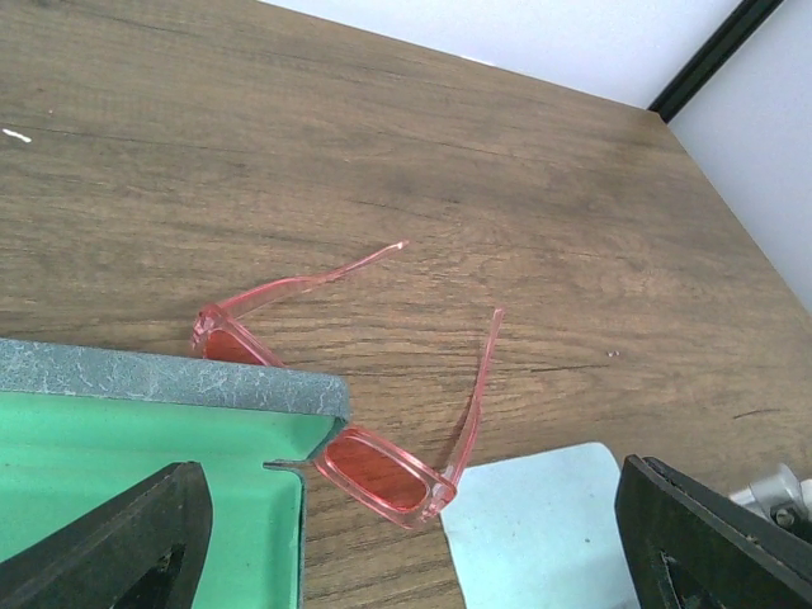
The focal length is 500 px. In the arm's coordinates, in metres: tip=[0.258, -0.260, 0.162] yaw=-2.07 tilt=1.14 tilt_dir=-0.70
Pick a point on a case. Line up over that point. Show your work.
Case: pixel (94, 419)
Spot straight below the gripper: (270, 598)
Gap right in the picture ≈ -0.076 m
Gap up in the picture ≈ 0.042 m
Picture right, in the arm's axes = (cos(yaw), sin(yaw)) = (cos(-2.07), sin(-2.07)) = (-0.479, -0.878)
Picture up, in the arm's axes = (-sin(yaw), cos(yaw)) = (0.878, -0.479)
Move = gap right × picture right + gap up × picture up = -0.076 × (-0.479, -0.878) + 0.042 × (0.878, -0.479) = (0.073, 0.047) m
New position = tip + move = (0.258, -0.260) + (0.073, 0.047) = (0.331, -0.213) m
Distance to move = √(0.073² + 0.047²) = 0.087 m
Lined up to begin with (within 0.02 m)? 0.087 ≥ 0.02, so no
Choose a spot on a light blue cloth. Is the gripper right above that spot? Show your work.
Light blue cloth: pixel (528, 523)
Spot straight below the gripper: (270, 598)
Gap right in the picture ≈ 0.134 m
Gap up in the picture ≈ 0.043 m
Picture right, in the arm's axes = (cos(yaw), sin(yaw)) = (cos(-2.07), sin(-2.07)) = (-0.479, -0.878)
Picture up, in the arm's axes = (-sin(yaw), cos(yaw)) = (0.878, -0.479)
Move = gap right × picture right + gap up × picture up = 0.134 × (-0.479, -0.878) + 0.043 × (0.878, -0.479) = (-0.026, -0.138) m
New position = tip + move = (0.258, -0.260) + (-0.026, -0.138) = (0.232, -0.398) m
Distance to move = √((-0.026)² + (-0.138)²) = 0.140 m
Lined up (within 0.02 m)? 0.140 ≥ 0.02, so no
